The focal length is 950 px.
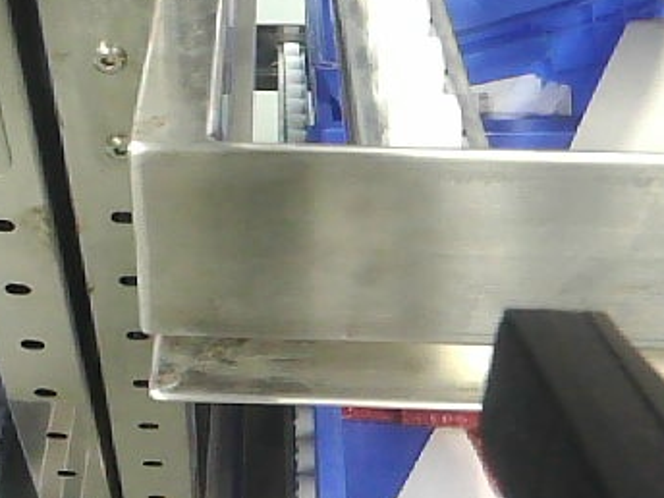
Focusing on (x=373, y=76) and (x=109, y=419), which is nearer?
(x=373, y=76)

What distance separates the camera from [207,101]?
25.3 centimetres

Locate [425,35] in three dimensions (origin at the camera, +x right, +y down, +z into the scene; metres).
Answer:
(0.032, -0.073, 0.329)

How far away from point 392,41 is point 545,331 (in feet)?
0.739

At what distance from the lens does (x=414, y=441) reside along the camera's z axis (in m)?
0.768

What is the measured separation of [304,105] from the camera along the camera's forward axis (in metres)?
1.375

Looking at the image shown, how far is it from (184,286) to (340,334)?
0.049m

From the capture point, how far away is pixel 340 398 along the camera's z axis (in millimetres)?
299

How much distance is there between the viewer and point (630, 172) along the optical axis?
0.808 ft

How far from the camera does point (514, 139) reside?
1.004 meters

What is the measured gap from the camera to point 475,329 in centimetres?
28.3

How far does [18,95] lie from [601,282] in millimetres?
228

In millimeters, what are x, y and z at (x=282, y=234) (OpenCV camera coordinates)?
(-13, -4, 254)

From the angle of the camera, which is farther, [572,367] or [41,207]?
[41,207]

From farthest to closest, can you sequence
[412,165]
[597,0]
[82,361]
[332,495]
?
[597,0]
[332,495]
[82,361]
[412,165]

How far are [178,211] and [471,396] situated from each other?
102 millimetres

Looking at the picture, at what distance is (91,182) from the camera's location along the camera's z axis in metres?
0.413

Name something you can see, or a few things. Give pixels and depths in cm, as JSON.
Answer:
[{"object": "steel shelf", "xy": [473, 251], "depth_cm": 26.2}]
